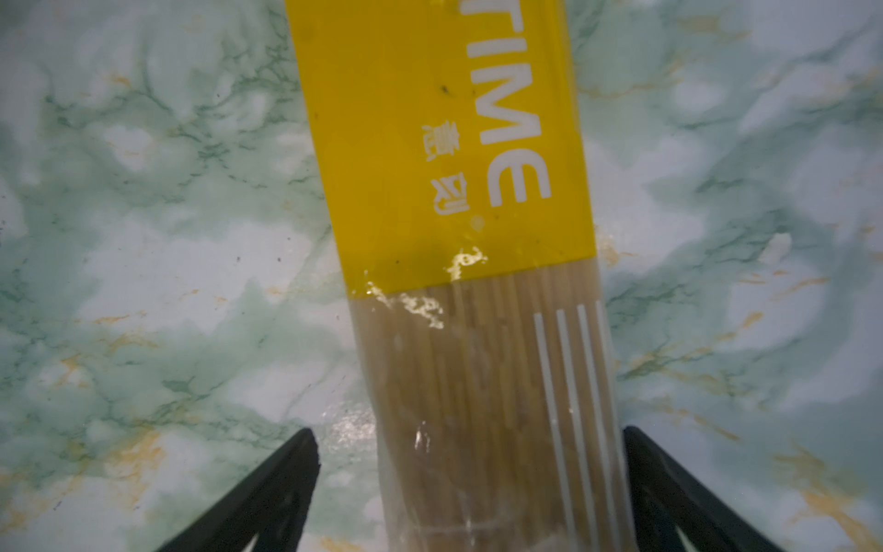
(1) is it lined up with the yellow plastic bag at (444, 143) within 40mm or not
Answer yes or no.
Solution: no
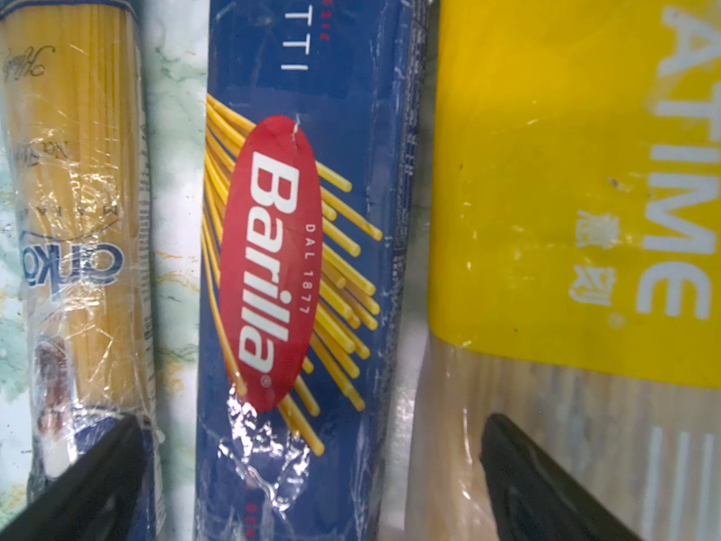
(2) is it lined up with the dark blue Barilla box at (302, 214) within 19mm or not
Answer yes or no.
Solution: no
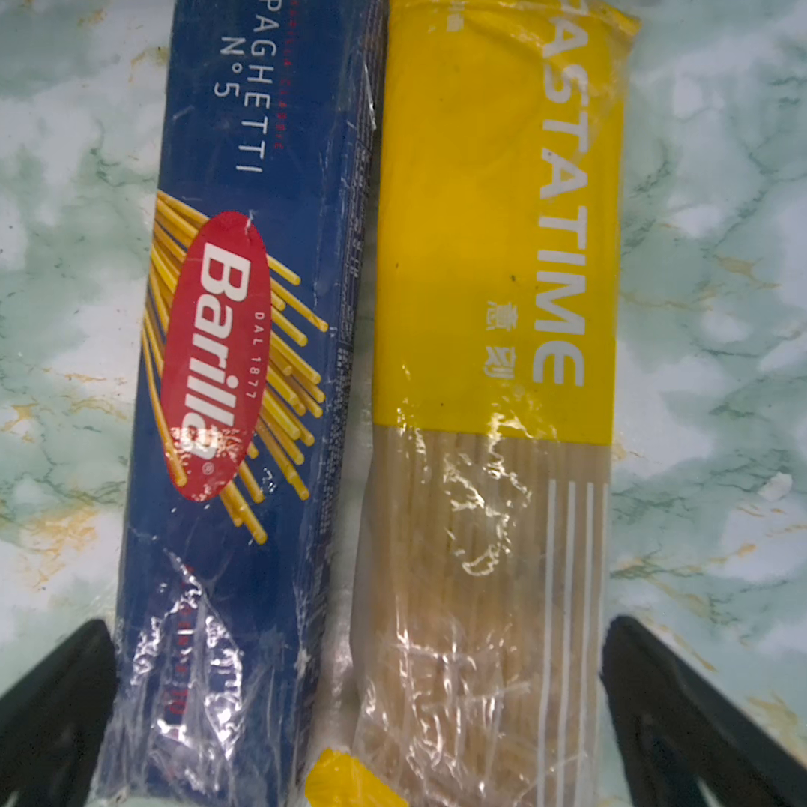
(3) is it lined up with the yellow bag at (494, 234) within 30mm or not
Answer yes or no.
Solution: no
